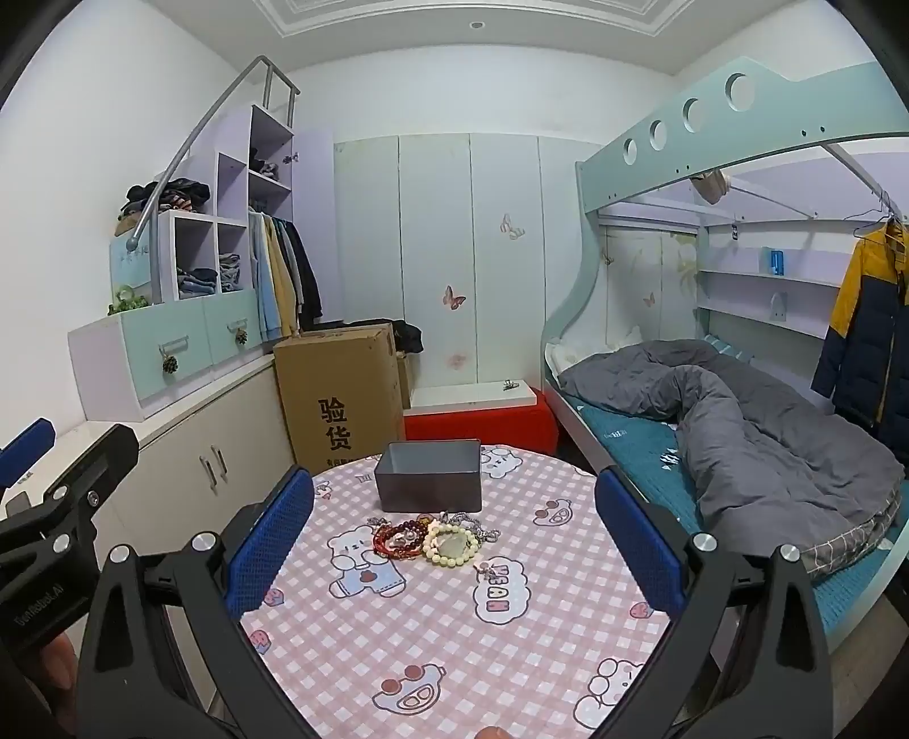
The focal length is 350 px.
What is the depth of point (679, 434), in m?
1.082
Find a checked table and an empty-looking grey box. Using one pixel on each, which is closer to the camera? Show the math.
Checked table: pixel (455, 637), depth: about 26.2 cm
Empty-looking grey box: pixel (429, 475), depth: about 44.5 cm
Depths: 26.2 < 44.5
Closer: checked table
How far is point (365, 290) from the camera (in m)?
1.878
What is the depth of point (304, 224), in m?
1.675
